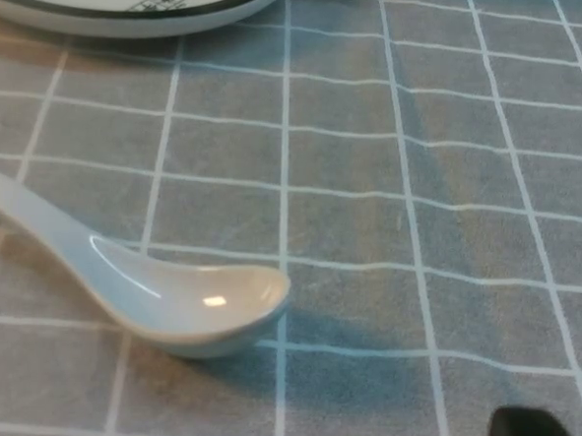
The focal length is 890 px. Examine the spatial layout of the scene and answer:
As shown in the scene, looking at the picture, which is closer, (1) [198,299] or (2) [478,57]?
(1) [198,299]

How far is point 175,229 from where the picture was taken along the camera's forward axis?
0.32 metres

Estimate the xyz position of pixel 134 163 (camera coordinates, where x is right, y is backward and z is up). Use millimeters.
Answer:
(-60, -343, 21)

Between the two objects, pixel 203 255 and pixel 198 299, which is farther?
pixel 203 255

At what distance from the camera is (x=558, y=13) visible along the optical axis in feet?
1.58

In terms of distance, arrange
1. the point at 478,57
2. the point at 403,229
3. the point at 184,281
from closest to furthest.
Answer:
the point at 184,281 → the point at 403,229 → the point at 478,57

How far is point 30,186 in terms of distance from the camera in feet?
1.06

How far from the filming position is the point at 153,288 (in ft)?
0.94

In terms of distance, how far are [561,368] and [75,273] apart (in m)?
0.16

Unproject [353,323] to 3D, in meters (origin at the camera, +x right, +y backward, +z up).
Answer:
(0.021, -0.298, -0.035)

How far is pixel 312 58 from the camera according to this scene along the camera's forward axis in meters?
0.42

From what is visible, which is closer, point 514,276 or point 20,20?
point 514,276

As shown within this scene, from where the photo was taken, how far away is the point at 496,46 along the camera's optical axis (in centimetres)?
44.8

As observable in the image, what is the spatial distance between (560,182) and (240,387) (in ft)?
0.57

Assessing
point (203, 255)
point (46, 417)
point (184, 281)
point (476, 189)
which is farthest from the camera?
point (476, 189)

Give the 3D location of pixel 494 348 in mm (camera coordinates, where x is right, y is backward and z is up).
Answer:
(68, -298, -44)

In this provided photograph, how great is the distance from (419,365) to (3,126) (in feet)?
0.61

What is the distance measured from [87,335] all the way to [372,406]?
3.61 inches

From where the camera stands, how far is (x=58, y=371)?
0.27m

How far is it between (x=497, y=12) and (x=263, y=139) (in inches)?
6.99

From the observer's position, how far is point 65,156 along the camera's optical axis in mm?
340

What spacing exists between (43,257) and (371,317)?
0.11m

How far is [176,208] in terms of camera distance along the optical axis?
32.8 cm
